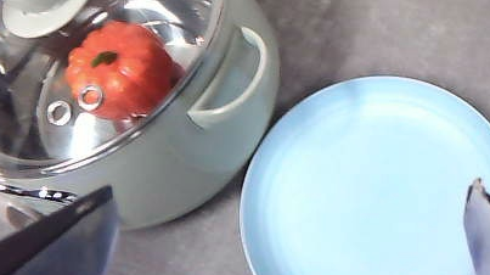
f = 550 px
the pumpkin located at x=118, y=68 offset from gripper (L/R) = Left by 12.8 cm
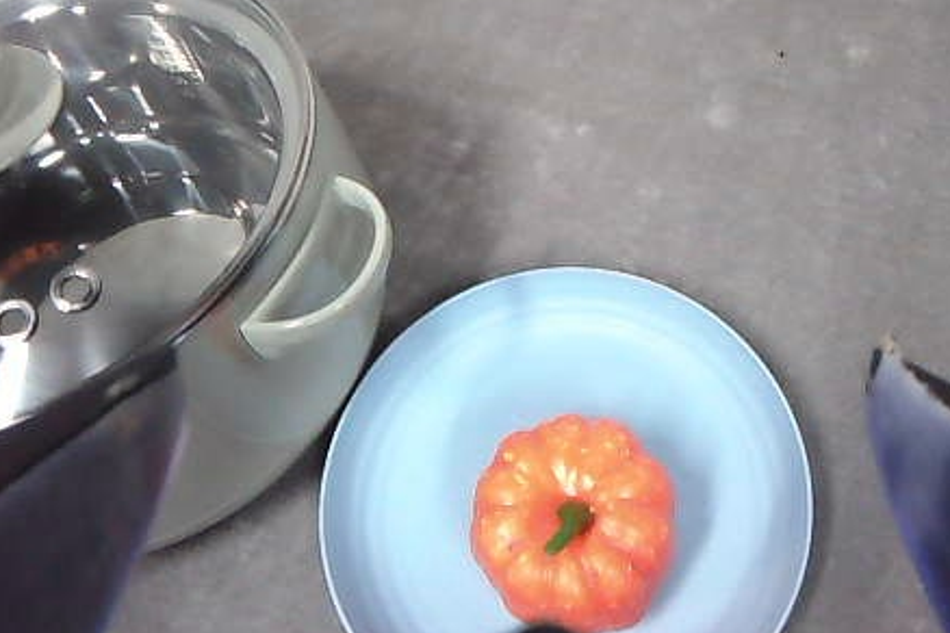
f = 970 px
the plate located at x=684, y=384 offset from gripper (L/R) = Right by 7.0 cm
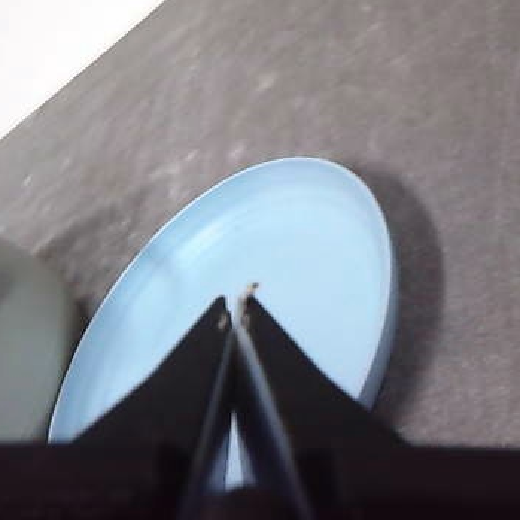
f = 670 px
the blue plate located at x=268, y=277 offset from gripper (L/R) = Right by 1.7 cm
